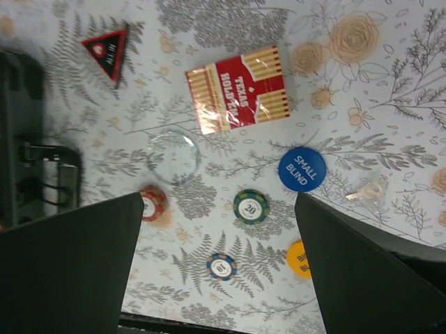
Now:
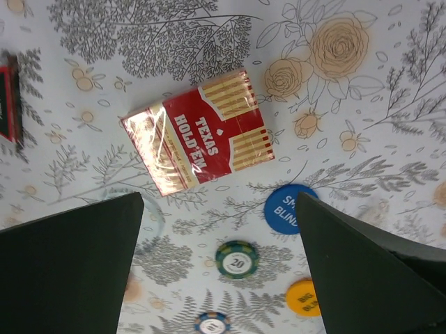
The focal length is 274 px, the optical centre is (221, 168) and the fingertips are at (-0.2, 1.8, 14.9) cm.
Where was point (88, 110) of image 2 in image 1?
[165, 66]
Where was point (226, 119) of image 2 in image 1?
[257, 80]
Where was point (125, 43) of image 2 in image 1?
[198, 22]
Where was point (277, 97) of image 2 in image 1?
[300, 72]
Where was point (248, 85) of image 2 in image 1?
[276, 57]
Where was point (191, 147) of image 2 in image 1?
[229, 99]
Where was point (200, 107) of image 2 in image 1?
[240, 69]
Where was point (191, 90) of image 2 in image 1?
[236, 55]
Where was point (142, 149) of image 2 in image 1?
[195, 95]
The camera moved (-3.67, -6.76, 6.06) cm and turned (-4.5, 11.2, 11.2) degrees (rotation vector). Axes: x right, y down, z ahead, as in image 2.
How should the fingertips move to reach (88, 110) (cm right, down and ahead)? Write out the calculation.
Match in image 1: (165, 66)
Lens distortion: small
Without the rotation = (165, 66) rotated by (4.5, -11.2, -11.2) degrees = (80, 52)
Parallax in y = 52 - 110 = -58 px
Pixels from centre = 52 - 168 = -116 px
Depth = (focal length × move down - pixels from centre × move ahead) / parallax = (274 × (-6.76) - (-116) × 6.06) / (-58) = (-1852.24 - (-702.96)) / (-58) = -1149.28 / (-58) = 19.8 cm
Right of the camera = (x - centre x) × depth / focal length = (88 - 221) × 19.8 / 274 = -9.6 cm
Down from the camera = (y - centre y) × depth / focal length = (110 - 168) × 19.8 / 274 = -4.2 cm
Offset = (right, down, depth) - fingertips = (-9.6, -4.2, 19.8) - (-0.2, 1.8, 14.9) = (-9.4, -6.0, 4.9) cm
Would closing now pinch that exact spot? no
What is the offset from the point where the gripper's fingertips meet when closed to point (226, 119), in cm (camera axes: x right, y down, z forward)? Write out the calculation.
Match in image 1: (257, 80)
Lens distortion: small
Without the rotation = (257, 80) rotated by (4.5, -11.2, -11.2) degrees = (183, 55)
Parallax in y = 55 - 119 = -64 px
Pixels from centre = 55 - 168 = -113 px
Depth = (focal length × move down - pixels from centre × move ahead) / parallax = (274 × (-6.76) - (-113) × 6.06) / (-64) = (-1852.24 - (-684.78)) / (-64) = -1167.46 / (-64) = 18.2 cm
Right of the camera = (x - centre x) × depth / focal length = (226 - 221) × 18.2 / 274 = 0.3 cm
Down from the camera = (y - centre y) × depth / focal length = (119 - 168) × 18.2 / 274 = -3.3 cm
Offset = (right, down, depth) - fingertips = (0.3, -3.3, 18.2) - (-0.2, 1.8, 14.9) = (0.5, -5.1, 3.3) cm
Would closing now pinch that exact spot? no
